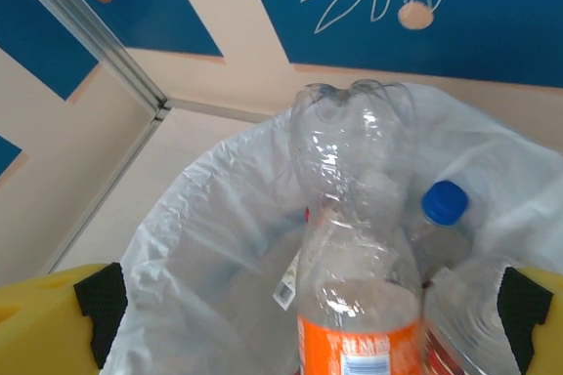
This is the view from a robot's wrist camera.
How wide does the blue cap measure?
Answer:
I'd put it at 1.2 inches.
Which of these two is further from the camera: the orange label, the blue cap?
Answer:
The blue cap is the more distant one.
